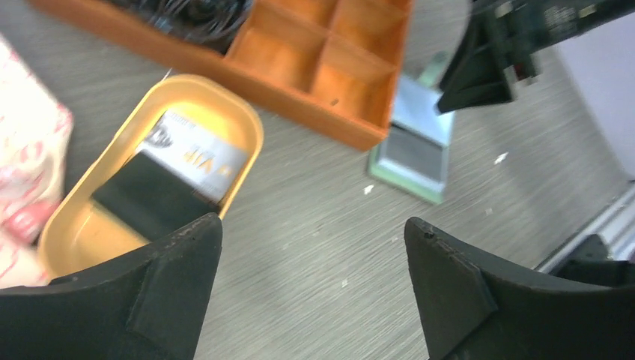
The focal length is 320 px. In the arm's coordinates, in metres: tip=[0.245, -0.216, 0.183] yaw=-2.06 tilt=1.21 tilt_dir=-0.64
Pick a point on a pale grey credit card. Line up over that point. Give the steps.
Pale grey credit card: pixel (204, 160)
Going straight down, the gripper lands at: (246, 253)
Error right in the picture ≈ -0.046 m
Error up in the picture ≈ 0.081 m
Picture right, in the arm's axes = (cos(yaw), sin(yaw)) = (cos(-2.06), sin(-2.06)) = (-0.470, -0.883)
Picture up, in the arm's axes = (-sin(yaw), cos(yaw)) = (0.883, -0.470)
Move = error right × picture right + error up × picture up = -0.046 × (-0.470, -0.883) + 0.081 × (0.883, -0.470) = (0.093, 0.003) m
Goal = tip + move = (0.245, -0.216) + (0.093, 0.003) = (0.338, -0.213) m
Distance to move = √(0.093² + 0.003²) = 0.093 m
Already lined up (within 0.02 m)? 0.093 ≥ 0.02, so no
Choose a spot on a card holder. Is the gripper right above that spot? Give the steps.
Card holder: pixel (144, 195)
Going straight down, the gripper lands at: (246, 253)
Error right in the picture ≈ -0.091 m
Error up in the picture ≈ 0.042 m
Picture right, in the arm's axes = (cos(yaw), sin(yaw)) = (cos(-2.06), sin(-2.06)) = (-0.470, -0.883)
Picture up, in the arm's axes = (-sin(yaw), cos(yaw)) = (0.883, -0.470)
Move = error right × picture right + error up × picture up = -0.091 × (-0.470, -0.883) + 0.042 × (0.883, -0.470) = (0.080, 0.061) m
Goal = tip + move = (0.245, -0.216) + (0.080, 0.061) = (0.325, -0.155) m
Distance to move = √(0.080² + 0.061²) = 0.101 m
Lined up (within 0.02 m)? 0.101 ≥ 0.02, so no
